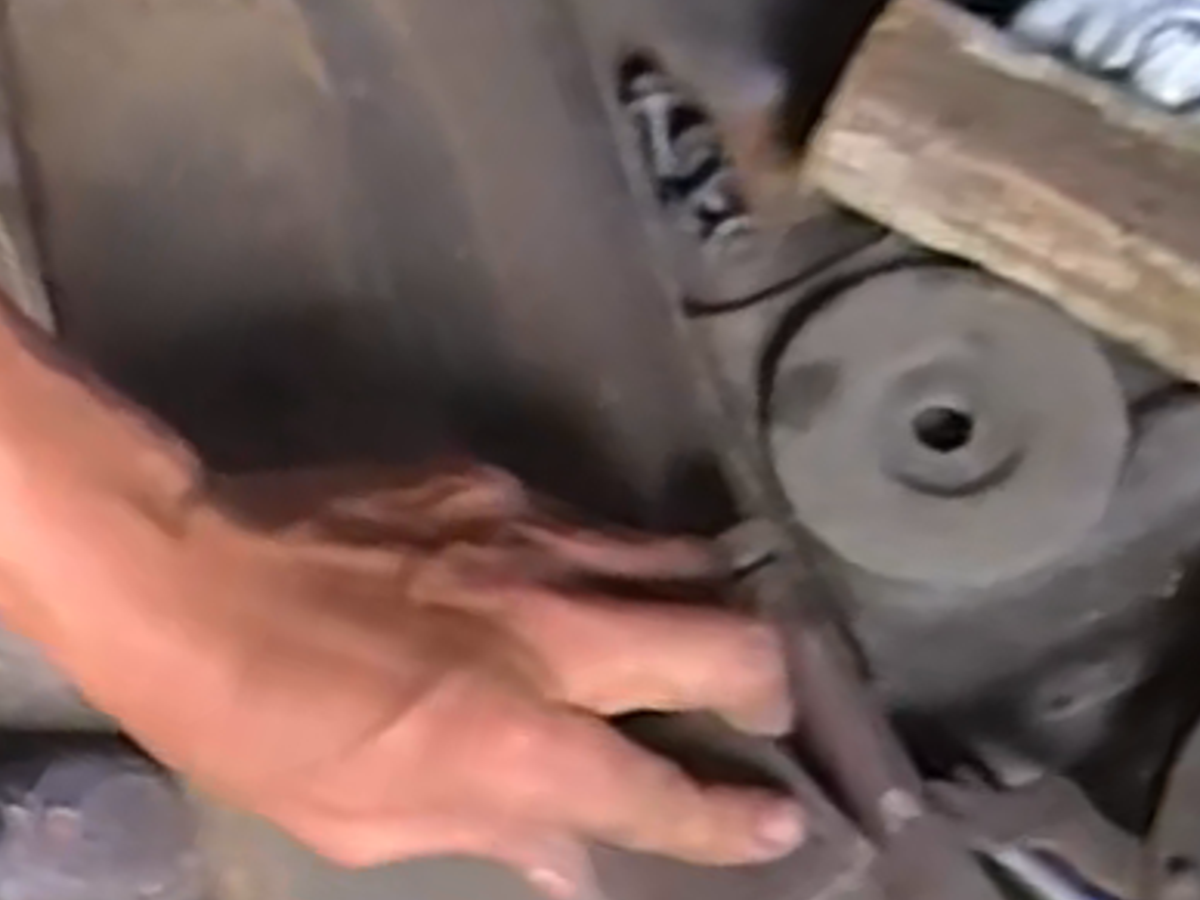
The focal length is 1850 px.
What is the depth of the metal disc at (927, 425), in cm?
49.0
